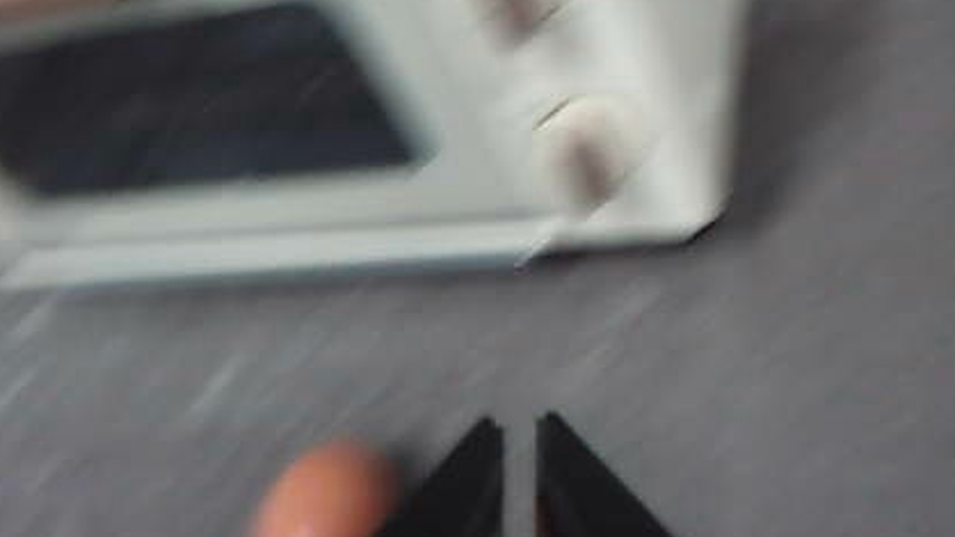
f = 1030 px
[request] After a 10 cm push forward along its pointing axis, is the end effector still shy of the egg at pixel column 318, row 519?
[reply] Yes.
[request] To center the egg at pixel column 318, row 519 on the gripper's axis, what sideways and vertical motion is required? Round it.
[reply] 7 cm to the left; 15 cm down.
